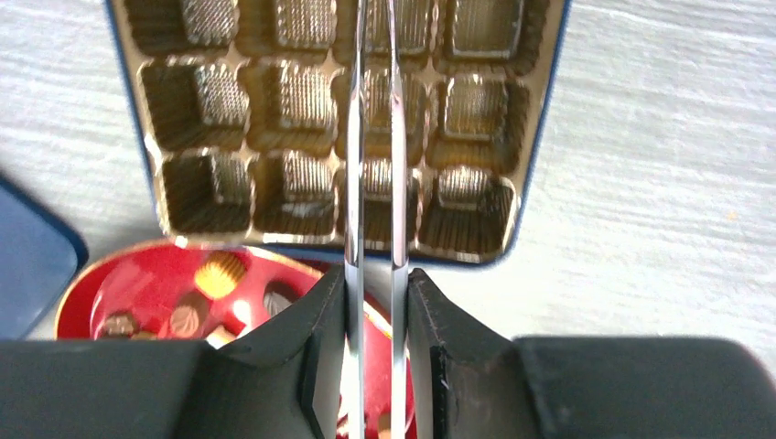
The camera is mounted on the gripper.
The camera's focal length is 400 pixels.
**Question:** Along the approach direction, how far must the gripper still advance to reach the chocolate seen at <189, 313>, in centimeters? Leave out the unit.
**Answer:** 5.4

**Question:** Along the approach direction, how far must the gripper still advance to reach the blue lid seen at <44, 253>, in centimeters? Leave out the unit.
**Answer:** 9.2

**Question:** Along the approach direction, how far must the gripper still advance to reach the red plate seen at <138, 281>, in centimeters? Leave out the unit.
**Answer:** 7.7

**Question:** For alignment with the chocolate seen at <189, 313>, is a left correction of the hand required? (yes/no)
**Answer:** Yes.

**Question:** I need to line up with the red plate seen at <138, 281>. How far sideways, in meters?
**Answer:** left: 0.183

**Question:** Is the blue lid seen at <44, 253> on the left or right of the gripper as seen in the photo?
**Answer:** left

